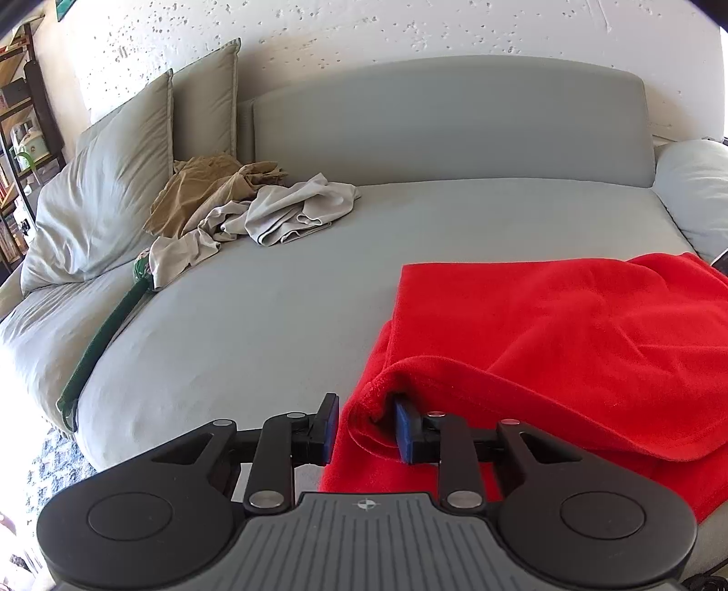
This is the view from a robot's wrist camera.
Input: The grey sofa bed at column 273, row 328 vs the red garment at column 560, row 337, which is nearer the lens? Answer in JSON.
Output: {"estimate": "red garment"}
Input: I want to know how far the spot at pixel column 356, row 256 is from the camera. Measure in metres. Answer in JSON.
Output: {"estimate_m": 0.392}
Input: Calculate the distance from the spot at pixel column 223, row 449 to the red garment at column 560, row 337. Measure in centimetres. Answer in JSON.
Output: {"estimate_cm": 18.6}
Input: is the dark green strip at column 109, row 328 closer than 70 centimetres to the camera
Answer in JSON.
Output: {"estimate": true}
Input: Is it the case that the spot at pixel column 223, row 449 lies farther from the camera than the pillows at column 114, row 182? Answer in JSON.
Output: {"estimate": false}
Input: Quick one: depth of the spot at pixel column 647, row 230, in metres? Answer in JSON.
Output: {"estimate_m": 0.336}
